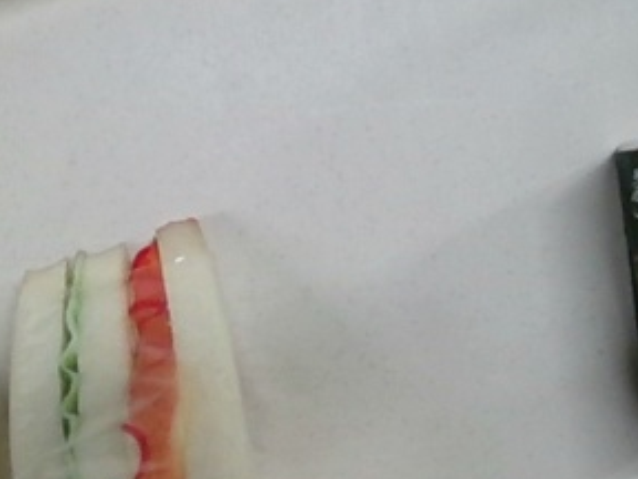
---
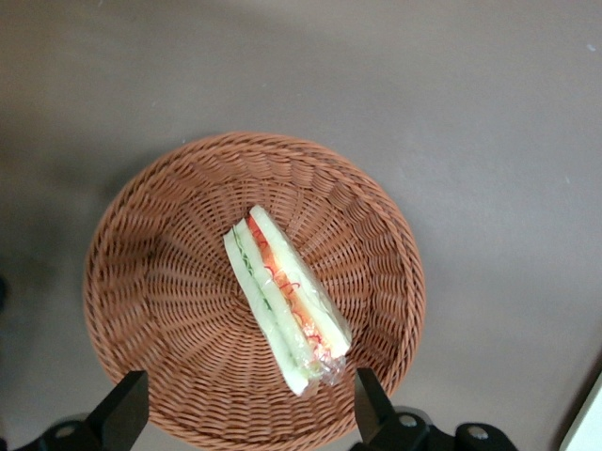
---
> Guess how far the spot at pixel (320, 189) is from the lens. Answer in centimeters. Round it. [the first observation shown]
22
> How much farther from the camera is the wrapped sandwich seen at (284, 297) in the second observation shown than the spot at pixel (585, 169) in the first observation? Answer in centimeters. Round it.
4
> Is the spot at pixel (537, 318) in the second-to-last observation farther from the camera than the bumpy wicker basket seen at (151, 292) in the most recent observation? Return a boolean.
False
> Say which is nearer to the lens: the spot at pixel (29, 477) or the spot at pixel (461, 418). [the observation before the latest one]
spot at pixel (29, 477)
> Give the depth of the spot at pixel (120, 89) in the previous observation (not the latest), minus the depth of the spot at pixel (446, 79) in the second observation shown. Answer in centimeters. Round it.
-12
